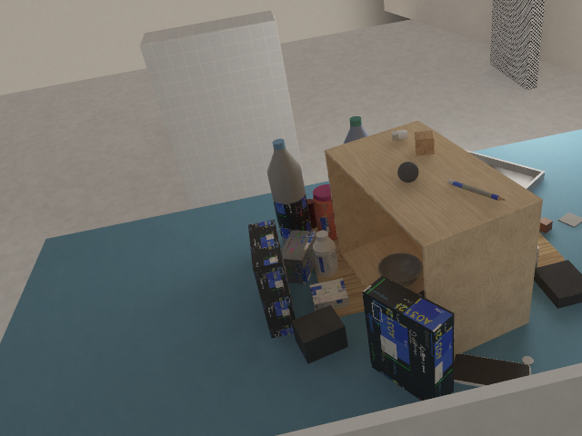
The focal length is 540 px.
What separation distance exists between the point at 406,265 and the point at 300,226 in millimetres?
300

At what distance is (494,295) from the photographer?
1044 mm

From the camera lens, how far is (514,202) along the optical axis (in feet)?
3.19

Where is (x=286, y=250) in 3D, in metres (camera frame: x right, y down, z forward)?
(-0.010, 0.081, 1.358)

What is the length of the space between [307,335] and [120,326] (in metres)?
0.50

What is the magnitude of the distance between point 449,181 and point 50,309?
106.4cm

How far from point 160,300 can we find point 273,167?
1.459 ft

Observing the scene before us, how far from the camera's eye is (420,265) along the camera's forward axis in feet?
4.20

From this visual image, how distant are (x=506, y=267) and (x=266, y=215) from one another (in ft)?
2.64

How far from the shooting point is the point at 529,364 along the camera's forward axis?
1045 millimetres

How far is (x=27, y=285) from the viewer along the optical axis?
61.27 inches

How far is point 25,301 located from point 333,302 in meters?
0.84

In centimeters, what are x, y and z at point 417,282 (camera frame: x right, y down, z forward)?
(30.5, 15.4, 128.6)

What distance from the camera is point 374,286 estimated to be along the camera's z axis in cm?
100.0

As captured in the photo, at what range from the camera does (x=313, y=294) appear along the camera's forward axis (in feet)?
4.21

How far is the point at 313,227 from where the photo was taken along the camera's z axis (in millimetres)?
1550

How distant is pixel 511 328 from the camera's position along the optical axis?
1120 mm

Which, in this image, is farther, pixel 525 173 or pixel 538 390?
pixel 525 173

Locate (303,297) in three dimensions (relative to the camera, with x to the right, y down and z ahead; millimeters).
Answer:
(30, 194, 1322)
